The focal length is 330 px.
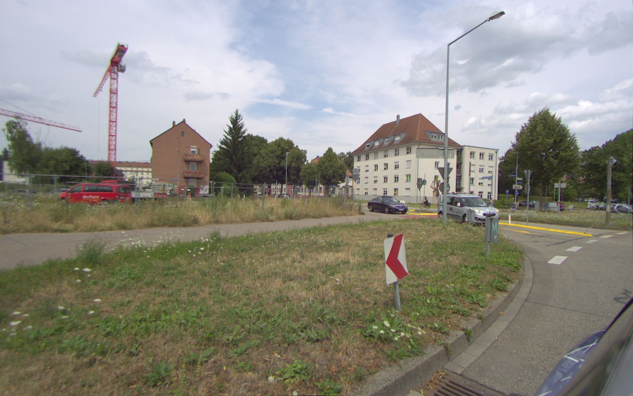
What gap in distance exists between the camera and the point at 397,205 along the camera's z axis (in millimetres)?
28936

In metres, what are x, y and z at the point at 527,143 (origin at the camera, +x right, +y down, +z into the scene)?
(24.53, -5.60, 37.40)

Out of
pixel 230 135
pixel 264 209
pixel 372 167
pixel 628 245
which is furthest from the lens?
pixel 372 167

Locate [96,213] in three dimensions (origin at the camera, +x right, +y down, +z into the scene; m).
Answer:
(-8.13, 0.70, 12.33)

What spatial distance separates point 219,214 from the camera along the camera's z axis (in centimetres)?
1524

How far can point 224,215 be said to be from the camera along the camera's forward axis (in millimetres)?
15348

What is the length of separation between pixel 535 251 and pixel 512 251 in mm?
1867

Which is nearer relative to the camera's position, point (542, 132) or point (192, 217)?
point (192, 217)

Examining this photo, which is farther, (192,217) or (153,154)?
(153,154)

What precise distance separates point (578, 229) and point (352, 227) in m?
12.0

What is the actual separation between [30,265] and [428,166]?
66.2 meters

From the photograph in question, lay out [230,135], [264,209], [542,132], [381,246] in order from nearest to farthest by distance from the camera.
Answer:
[381,246] < [264,209] < [542,132] < [230,135]

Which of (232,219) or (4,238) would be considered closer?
(4,238)

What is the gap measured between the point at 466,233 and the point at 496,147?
2765 inches

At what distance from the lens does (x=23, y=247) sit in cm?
818

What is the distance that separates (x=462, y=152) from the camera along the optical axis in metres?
68.7

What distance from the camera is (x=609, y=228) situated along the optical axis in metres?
16.9

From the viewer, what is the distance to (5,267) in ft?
18.9

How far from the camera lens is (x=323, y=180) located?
6898 cm

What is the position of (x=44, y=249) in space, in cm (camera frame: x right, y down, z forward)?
(-657, 130, 801)

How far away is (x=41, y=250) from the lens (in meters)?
7.85

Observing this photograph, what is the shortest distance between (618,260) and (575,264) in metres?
1.58

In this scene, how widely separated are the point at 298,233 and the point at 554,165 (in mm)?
40235
